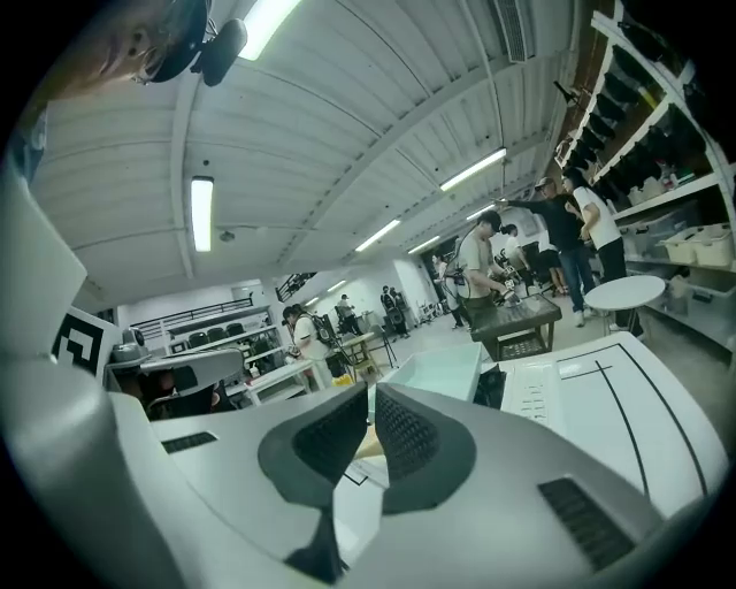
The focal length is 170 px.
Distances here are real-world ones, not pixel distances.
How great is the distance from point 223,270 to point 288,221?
198.3cm

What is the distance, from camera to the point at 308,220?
9.491 feet

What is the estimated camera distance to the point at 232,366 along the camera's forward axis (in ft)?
0.468

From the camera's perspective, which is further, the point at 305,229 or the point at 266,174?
the point at 305,229

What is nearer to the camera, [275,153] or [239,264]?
[275,153]

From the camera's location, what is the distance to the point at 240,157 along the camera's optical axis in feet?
4.233

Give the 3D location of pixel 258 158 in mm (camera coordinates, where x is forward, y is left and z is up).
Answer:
(1420, 1258, 1534)

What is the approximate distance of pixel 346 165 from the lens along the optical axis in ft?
6.781

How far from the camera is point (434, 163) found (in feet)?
8.347

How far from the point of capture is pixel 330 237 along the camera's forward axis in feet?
12.892

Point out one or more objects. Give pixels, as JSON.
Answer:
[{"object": "pan", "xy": [443, 369]}]

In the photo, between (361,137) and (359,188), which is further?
(359,188)

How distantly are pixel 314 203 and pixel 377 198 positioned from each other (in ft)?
4.053

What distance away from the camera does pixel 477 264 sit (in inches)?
58.09

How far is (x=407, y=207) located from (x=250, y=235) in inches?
133.99

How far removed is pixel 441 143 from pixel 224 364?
3361 millimetres

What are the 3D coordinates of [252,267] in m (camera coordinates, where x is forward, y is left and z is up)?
(3.571, 2.781, 0.672)

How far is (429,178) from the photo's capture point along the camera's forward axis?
2.906 meters
